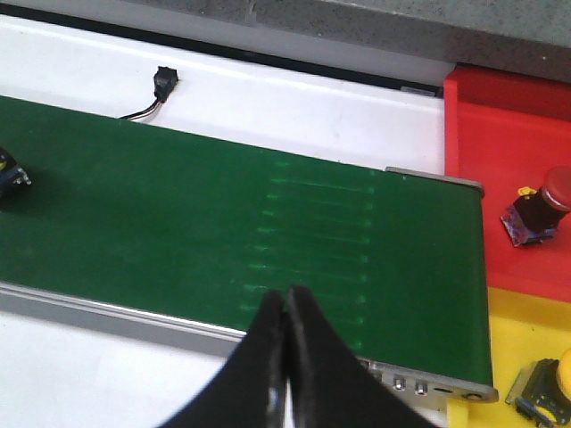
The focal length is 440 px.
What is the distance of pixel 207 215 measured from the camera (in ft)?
1.040

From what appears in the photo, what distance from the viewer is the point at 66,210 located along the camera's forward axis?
0.311 metres

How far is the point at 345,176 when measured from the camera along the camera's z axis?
0.342 m

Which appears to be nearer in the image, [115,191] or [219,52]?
[115,191]

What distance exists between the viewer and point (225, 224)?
31.4 centimetres

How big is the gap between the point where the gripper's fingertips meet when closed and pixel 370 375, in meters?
0.044

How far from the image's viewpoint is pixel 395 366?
0.269 meters

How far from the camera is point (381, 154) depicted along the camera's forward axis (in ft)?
1.464

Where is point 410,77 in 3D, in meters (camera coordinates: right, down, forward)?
(0.143, -0.141, 0.493)

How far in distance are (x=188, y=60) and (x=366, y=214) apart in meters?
0.300

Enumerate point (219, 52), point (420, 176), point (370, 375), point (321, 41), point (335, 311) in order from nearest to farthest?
1. point (370, 375)
2. point (335, 311)
3. point (420, 176)
4. point (321, 41)
5. point (219, 52)

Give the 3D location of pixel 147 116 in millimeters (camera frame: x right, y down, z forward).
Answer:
(-139, -90, 455)

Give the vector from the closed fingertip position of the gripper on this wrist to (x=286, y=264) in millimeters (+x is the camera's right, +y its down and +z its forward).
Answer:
(0, 10, 184)

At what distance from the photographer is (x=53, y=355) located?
12.81 inches

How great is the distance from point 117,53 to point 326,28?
239 millimetres

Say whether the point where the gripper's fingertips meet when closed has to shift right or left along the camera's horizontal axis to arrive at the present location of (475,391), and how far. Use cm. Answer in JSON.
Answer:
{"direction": "right", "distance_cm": 11.3}

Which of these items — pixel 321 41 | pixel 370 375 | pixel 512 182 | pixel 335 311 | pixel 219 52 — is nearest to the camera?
pixel 370 375

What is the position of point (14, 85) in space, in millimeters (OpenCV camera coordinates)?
(-283, -125, 468)

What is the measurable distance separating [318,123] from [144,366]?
28.4cm

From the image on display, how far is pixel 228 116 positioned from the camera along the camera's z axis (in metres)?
0.462

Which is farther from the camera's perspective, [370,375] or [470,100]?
[470,100]

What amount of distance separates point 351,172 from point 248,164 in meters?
0.081

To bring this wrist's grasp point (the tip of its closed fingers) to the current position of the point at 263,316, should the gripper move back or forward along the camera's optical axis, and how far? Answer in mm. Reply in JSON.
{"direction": "back", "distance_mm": 21}

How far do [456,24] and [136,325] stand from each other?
37.9 centimetres

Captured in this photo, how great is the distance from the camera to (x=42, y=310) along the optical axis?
1.022 ft

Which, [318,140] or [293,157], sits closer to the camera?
[293,157]

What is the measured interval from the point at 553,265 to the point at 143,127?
0.371m
